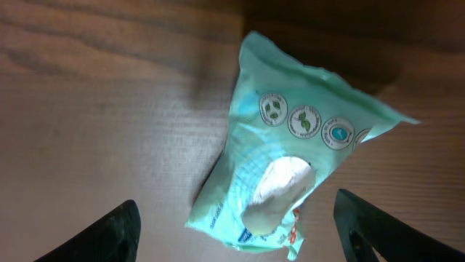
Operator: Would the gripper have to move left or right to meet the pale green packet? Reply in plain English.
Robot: To reach the pale green packet, the hand has to go right.
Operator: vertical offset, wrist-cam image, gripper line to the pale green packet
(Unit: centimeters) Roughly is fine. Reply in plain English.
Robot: The TCP, moving up or down in the tool frame to center on the pale green packet, needs to go 3 cm up.
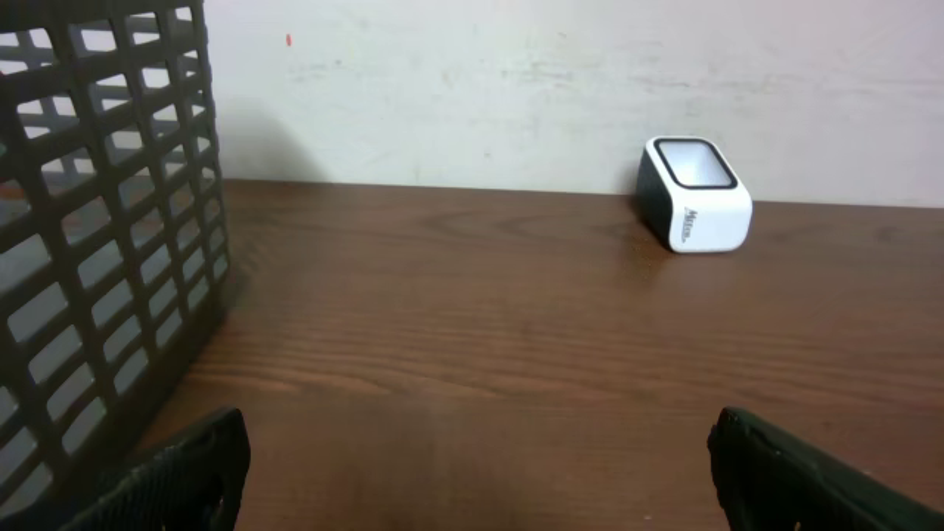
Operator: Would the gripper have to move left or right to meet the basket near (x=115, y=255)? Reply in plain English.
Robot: To reach the basket, the hand has to go left.
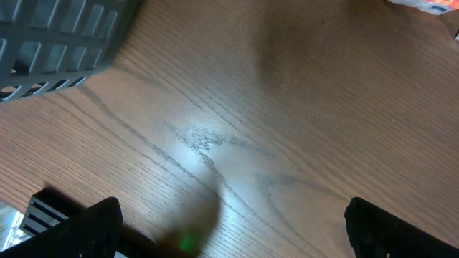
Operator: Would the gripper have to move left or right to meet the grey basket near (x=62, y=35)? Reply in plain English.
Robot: To reach the grey basket, the hand has to go left.
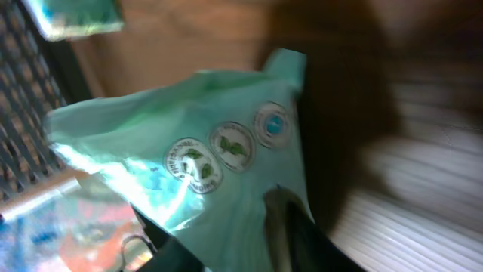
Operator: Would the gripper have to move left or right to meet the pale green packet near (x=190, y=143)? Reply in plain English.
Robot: To reach the pale green packet near (x=190, y=143), the hand has to go left.
